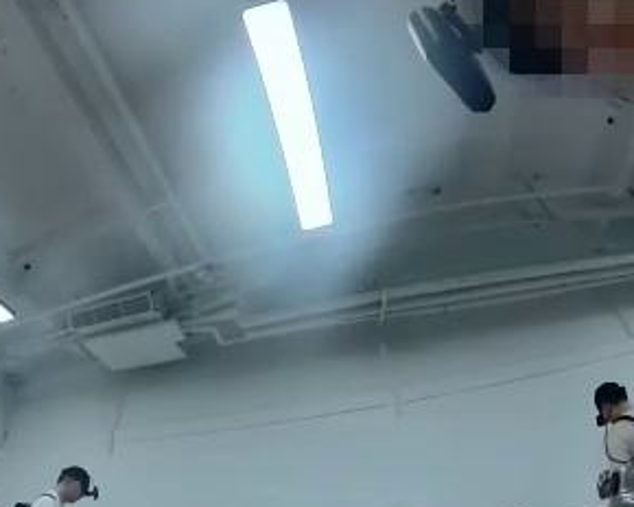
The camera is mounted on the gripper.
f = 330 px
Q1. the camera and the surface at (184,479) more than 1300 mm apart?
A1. Yes

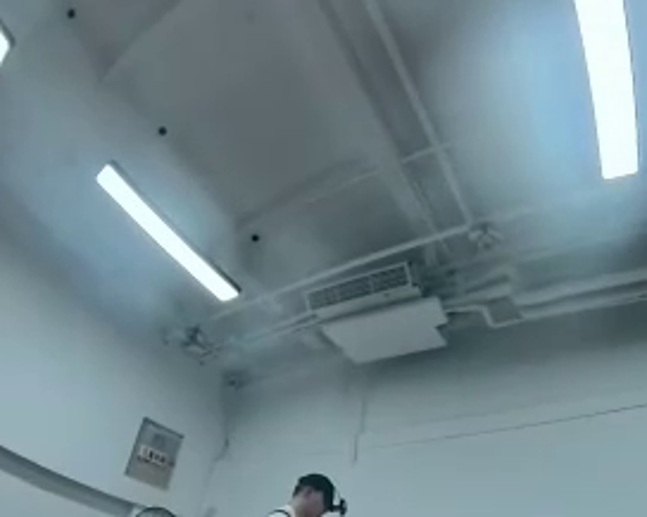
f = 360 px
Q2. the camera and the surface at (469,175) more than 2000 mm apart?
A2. Yes

